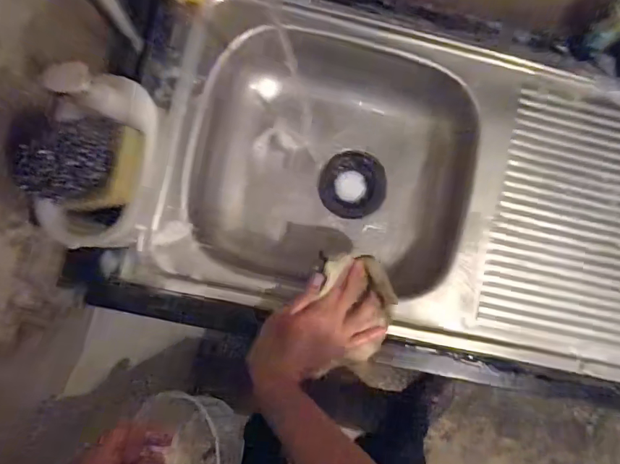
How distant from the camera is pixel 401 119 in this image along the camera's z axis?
2.253ft

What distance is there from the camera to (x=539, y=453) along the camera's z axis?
4.781 ft

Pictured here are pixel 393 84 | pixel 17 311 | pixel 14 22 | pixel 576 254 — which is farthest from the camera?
pixel 393 84

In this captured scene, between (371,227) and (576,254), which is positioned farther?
(371,227)

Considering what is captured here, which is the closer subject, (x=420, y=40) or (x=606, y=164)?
(x=606, y=164)

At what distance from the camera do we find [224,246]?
0.675 meters

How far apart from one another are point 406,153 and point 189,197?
326 millimetres

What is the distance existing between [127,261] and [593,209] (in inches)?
24.87

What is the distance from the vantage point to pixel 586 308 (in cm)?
59.8

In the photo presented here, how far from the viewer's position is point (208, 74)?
62.6cm

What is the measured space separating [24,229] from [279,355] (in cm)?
31.0

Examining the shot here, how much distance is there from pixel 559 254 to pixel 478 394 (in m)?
0.902

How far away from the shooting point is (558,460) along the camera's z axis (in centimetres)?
146.0

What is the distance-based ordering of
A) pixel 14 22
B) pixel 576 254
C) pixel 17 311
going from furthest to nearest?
pixel 576 254 → pixel 17 311 → pixel 14 22

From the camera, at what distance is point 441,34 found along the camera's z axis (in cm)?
64.4

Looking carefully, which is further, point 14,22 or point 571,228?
point 571,228

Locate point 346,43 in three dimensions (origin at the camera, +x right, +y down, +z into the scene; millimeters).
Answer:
(55, -276, 666)

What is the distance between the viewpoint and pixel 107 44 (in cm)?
60.3

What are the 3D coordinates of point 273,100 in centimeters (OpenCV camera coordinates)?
(-5.2, -19.6, 68.7)

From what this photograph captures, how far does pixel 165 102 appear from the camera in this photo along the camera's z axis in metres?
0.608

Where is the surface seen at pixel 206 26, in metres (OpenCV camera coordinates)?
(-0.133, -0.269, 0.621)

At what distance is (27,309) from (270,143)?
1.243 feet

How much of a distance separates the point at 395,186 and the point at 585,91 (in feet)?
0.971
